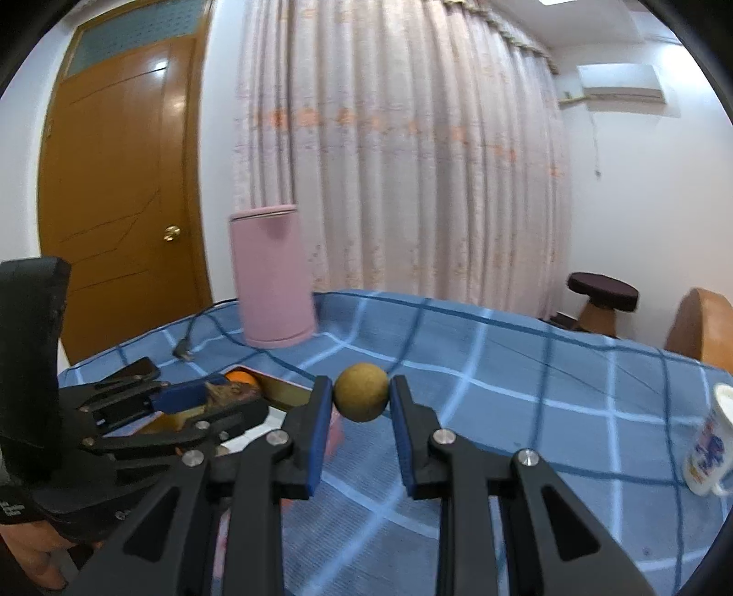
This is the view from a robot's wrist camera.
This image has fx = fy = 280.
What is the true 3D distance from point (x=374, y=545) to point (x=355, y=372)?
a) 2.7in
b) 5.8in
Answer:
b
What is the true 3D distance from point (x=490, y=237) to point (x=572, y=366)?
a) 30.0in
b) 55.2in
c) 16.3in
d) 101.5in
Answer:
b
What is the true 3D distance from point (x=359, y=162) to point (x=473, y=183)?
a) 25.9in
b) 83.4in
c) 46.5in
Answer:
a
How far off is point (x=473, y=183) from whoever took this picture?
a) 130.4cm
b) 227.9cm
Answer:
a
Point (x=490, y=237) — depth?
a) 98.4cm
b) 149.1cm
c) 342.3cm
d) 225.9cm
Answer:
b
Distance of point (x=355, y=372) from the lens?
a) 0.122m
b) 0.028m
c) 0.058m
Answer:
a
